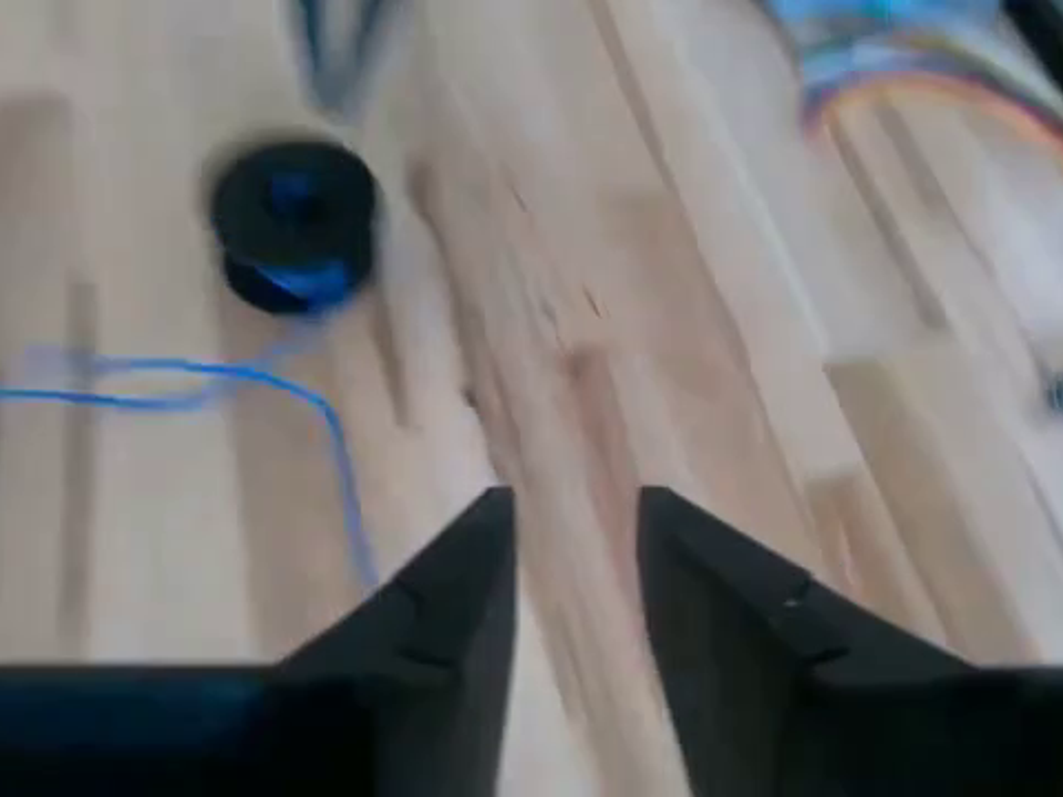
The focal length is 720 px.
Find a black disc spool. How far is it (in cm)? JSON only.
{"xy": [295, 189], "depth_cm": 28.5}
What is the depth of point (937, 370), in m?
0.356
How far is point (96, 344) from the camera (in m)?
0.278
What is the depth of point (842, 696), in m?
0.053
